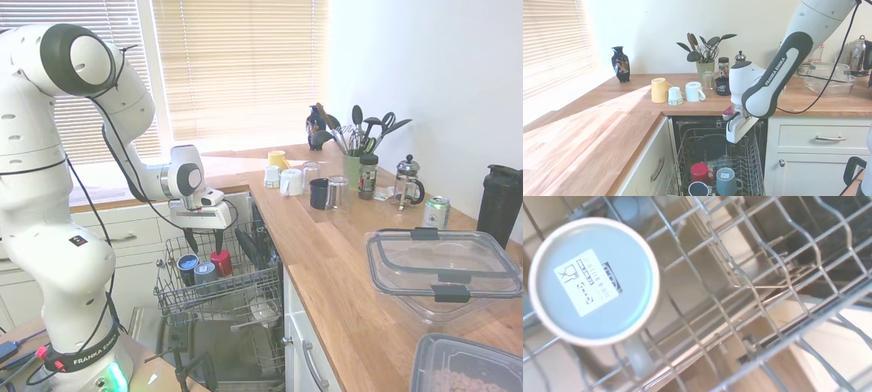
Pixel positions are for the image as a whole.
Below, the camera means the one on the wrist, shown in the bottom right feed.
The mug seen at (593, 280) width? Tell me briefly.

About 0.076m, judging by the image.

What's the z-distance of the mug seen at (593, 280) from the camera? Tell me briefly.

Roughly 0.254m from the viewpoint.

